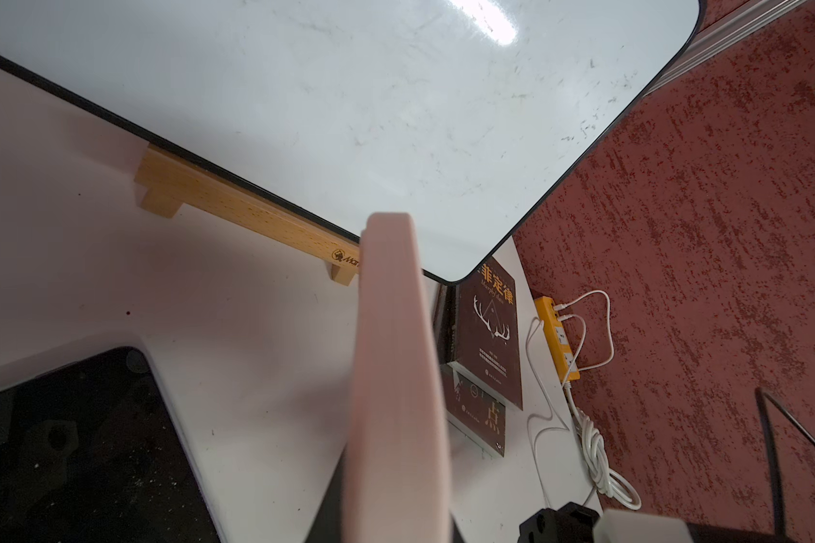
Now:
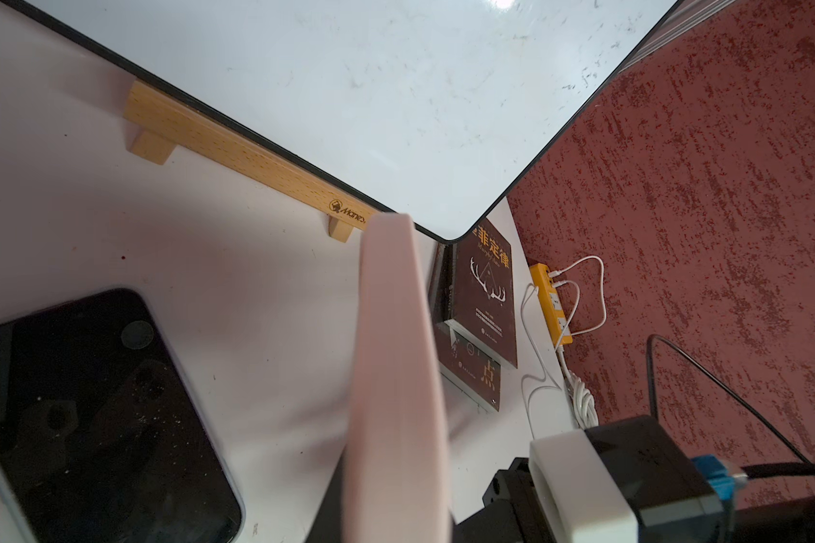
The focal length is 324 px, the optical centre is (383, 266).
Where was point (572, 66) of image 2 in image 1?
[570, 119]
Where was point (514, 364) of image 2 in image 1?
[519, 406]
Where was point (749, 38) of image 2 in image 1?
[746, 81]
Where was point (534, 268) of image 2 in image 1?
[539, 301]
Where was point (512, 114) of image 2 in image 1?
[512, 164]
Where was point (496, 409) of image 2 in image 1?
[501, 454]
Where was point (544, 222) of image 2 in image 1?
[548, 255]
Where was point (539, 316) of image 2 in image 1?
[545, 350]
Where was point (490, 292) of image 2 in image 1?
[494, 331]
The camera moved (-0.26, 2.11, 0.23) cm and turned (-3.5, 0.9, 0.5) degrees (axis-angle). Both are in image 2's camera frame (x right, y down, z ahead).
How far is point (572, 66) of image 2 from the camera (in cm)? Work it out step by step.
Match in image 1: (570, 119)
Lens distortion: small, but non-square pixels can throw off triangulation
Estimated depth ≈ 27.2 cm
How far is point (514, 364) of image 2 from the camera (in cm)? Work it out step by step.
Match in image 1: (519, 406)
Lens distortion: small, but non-square pixels can throw off triangulation
Estimated depth ≈ 44.0 cm
